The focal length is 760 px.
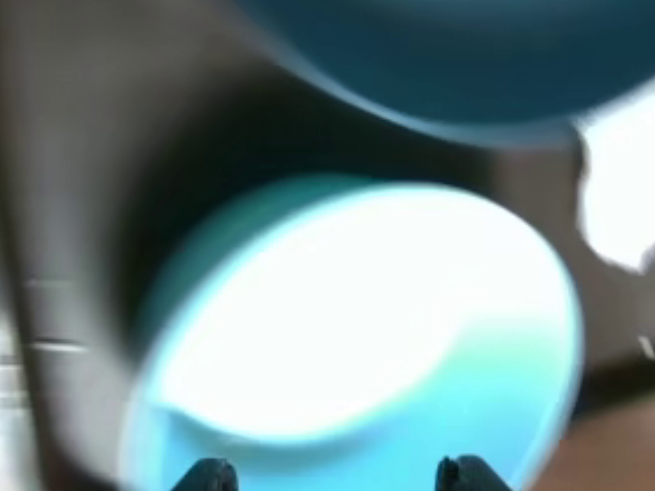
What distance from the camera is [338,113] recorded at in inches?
8.10

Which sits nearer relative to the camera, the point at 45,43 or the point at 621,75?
the point at 45,43

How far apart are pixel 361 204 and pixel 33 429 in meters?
0.107

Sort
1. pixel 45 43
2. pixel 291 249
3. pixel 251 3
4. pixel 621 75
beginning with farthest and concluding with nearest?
pixel 291 249 → pixel 621 75 → pixel 45 43 → pixel 251 3

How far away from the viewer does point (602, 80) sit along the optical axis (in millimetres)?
188

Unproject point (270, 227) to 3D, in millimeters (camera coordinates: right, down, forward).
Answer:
(-13, -4, 168)

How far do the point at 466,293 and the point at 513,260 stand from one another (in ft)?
0.106

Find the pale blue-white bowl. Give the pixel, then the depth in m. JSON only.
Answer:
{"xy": [359, 365], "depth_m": 0.236}

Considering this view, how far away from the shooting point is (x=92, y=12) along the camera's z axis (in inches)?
6.69

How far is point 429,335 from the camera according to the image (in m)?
0.240

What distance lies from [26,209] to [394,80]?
0.298ft

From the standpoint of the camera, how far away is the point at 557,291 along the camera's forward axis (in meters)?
0.194

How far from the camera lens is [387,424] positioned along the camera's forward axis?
24.2 centimetres

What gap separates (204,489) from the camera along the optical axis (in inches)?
3.23

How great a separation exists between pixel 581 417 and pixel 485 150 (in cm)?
12.5

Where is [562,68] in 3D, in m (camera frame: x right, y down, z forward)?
(0.060, -0.045, 0.192)

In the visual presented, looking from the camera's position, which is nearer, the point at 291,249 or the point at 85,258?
the point at 85,258

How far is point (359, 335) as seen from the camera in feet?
0.760
